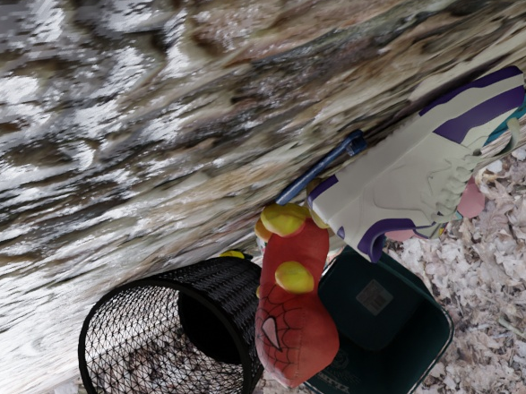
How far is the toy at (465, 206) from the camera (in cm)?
103.9
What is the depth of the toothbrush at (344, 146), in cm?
81.9
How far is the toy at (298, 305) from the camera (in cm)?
97.4
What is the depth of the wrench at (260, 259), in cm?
131.5
